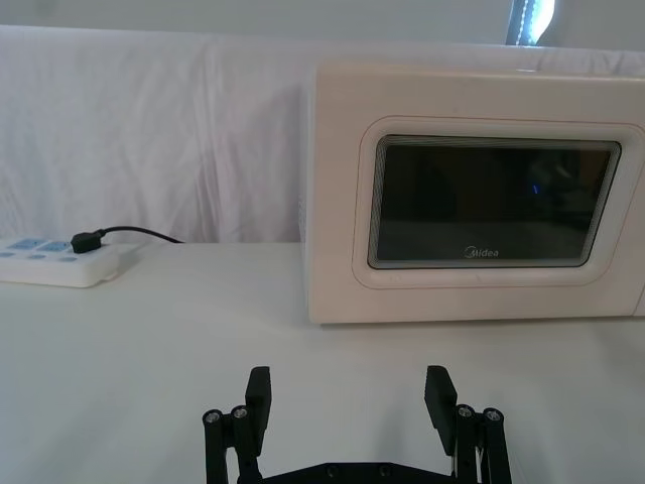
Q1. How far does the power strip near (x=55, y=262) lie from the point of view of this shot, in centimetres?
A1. About 46.7 centimetres.

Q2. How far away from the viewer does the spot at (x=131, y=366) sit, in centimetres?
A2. About 34.6 centimetres.

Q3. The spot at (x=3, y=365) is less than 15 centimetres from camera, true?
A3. No.

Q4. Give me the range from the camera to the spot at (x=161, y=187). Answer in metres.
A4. About 0.633 metres.

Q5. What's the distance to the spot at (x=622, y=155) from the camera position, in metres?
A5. About 0.360 metres.

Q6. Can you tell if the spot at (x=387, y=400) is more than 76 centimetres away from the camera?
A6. No.

